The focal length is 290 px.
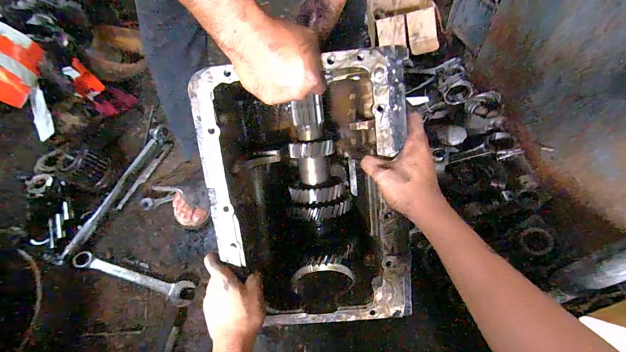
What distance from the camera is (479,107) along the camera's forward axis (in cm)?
77.9

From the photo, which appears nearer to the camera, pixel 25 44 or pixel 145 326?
pixel 145 326

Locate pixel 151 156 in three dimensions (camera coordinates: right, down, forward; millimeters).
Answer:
(-492, -59, 875)

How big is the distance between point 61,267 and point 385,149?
2.500 ft

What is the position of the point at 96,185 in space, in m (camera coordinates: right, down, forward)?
(-0.592, 0.026, 0.787)

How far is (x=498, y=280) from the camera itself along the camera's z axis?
0.285 meters

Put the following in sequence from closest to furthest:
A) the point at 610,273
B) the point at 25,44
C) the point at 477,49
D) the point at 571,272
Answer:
the point at 610,273 → the point at 571,272 → the point at 25,44 → the point at 477,49

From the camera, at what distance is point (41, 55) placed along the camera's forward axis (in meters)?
0.776

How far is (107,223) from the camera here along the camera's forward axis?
2.450ft

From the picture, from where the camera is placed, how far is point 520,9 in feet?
2.387

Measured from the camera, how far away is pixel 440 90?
2.610ft

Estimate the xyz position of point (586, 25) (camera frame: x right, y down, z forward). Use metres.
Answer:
(0.544, -0.300, 0.571)

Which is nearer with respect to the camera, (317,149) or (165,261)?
(317,149)

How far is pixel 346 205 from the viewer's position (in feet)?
1.840

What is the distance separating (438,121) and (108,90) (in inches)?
44.53

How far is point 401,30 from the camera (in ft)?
3.332

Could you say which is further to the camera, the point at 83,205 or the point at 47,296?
the point at 83,205

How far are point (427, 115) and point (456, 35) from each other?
44.5 centimetres

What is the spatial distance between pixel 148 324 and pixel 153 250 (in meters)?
0.170

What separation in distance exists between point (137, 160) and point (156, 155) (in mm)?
54

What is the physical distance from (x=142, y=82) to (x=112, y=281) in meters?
0.774

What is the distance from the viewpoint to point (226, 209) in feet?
1.274

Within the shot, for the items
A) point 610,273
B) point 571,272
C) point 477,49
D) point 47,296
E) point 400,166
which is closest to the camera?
point 400,166
